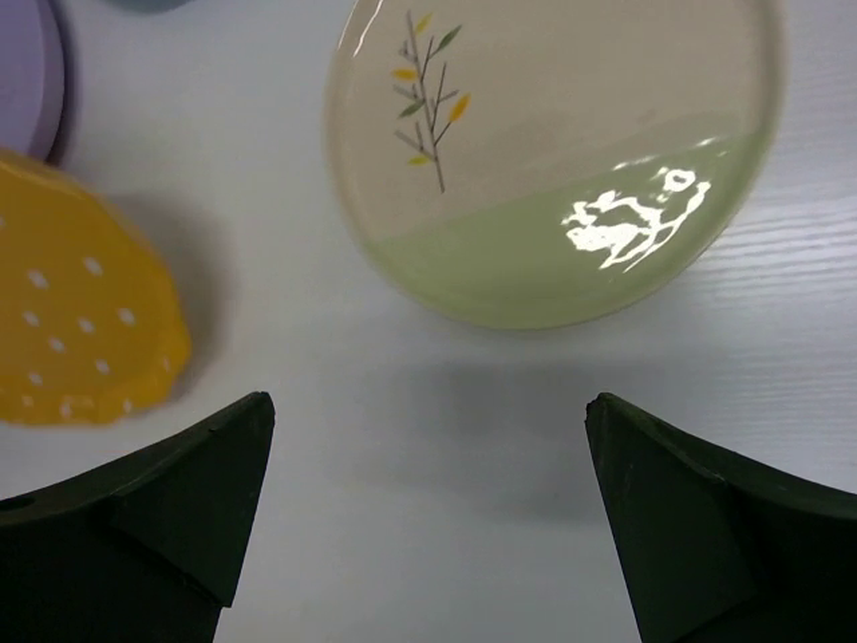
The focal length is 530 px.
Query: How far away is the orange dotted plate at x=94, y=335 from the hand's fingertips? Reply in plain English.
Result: From the fingertips, the distance to the orange dotted plate at x=94, y=335 comes to 24.5 centimetres.
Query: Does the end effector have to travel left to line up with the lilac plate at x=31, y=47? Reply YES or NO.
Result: YES
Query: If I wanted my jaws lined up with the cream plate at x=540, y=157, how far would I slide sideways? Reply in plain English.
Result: The arm's lateral step to align the jaws with the cream plate at x=540, y=157 is 5.1 centimetres right.
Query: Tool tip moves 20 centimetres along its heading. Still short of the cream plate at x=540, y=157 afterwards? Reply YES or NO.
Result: NO
